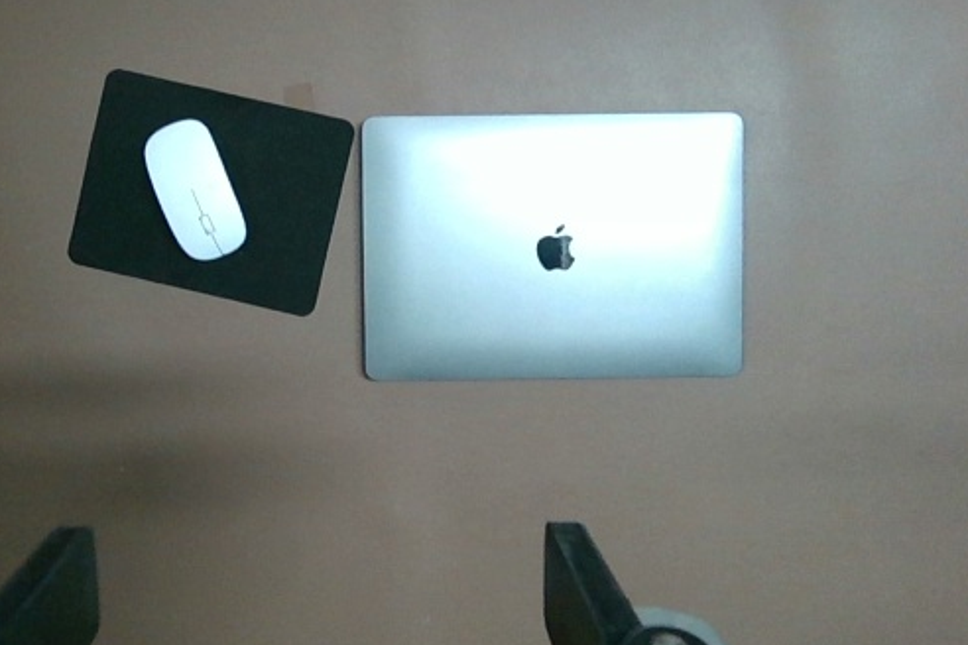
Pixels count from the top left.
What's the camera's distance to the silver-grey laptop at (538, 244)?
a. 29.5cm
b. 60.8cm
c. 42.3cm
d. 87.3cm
b.
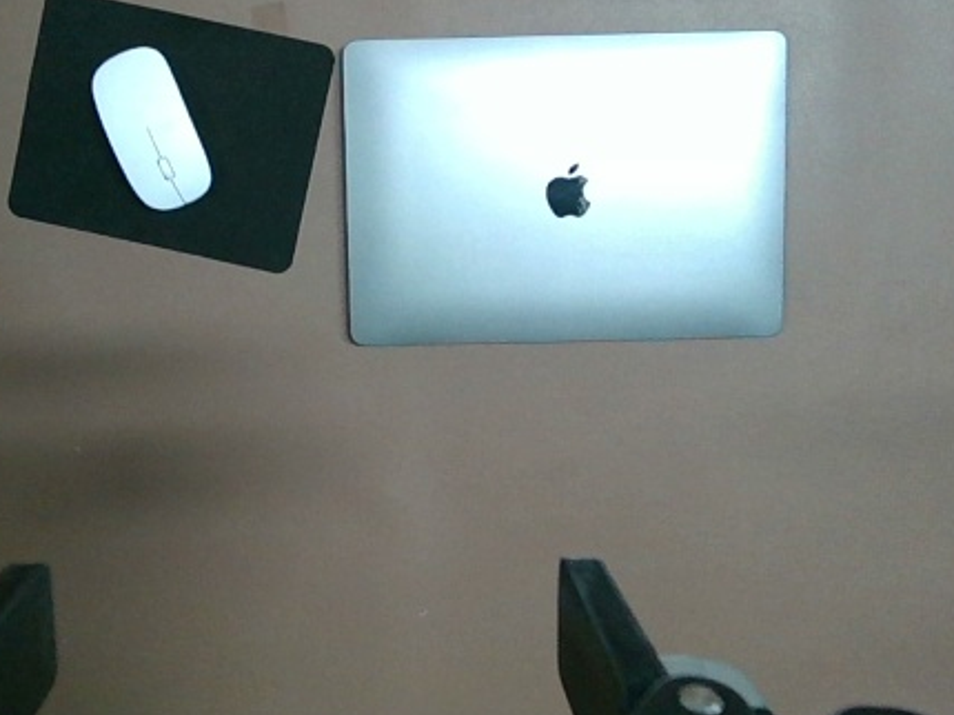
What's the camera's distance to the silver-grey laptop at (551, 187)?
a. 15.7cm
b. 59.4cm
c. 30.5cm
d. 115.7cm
b.
